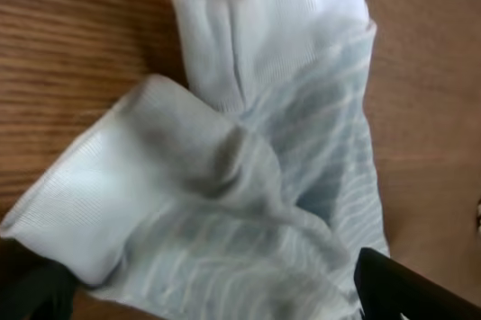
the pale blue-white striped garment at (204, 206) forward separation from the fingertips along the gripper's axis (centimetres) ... 1.8
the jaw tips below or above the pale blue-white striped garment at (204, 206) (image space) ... below
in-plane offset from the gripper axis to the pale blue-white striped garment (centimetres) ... left by 0.4, up by 0.9
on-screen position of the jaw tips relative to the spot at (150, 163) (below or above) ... below
